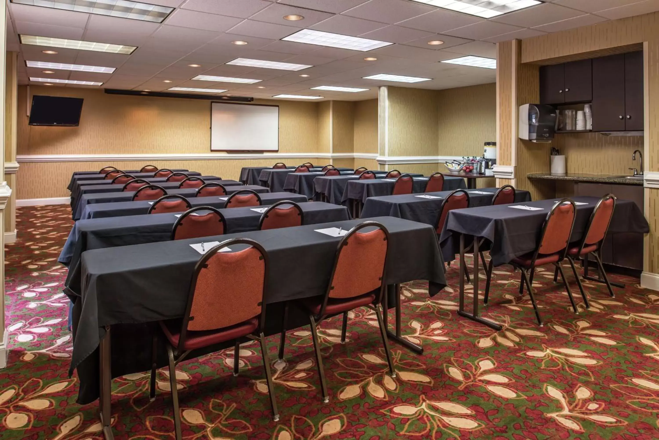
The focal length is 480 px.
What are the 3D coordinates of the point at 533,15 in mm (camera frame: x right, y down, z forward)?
(2170, -2172, 5102)

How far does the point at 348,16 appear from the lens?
5258mm

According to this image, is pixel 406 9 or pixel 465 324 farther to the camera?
pixel 406 9

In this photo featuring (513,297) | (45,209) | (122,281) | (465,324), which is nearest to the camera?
(122,281)

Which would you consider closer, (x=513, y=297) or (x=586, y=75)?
(x=513, y=297)

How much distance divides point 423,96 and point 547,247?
868 cm

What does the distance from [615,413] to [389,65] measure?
23.0 feet

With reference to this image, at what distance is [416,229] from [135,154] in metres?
11.3

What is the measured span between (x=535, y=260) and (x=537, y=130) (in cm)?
285

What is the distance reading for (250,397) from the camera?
2576 millimetres

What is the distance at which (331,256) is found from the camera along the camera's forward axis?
270 cm

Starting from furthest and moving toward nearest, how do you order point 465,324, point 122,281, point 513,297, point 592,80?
1. point 592,80
2. point 513,297
3. point 465,324
4. point 122,281

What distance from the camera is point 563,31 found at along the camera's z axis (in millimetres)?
5688

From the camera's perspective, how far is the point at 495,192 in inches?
225

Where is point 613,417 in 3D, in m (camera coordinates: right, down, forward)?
(1.39, 0.97, 2.36)

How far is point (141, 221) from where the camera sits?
12.2 ft

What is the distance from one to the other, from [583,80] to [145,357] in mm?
5679

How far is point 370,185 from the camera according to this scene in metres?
7.07

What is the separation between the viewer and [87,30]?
590cm

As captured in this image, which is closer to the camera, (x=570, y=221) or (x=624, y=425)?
(x=624, y=425)

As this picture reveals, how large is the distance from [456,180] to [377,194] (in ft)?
6.09

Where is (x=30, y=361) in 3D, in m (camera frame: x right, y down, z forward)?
(-1.87, 0.88, 3.00)

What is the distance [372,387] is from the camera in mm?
2670
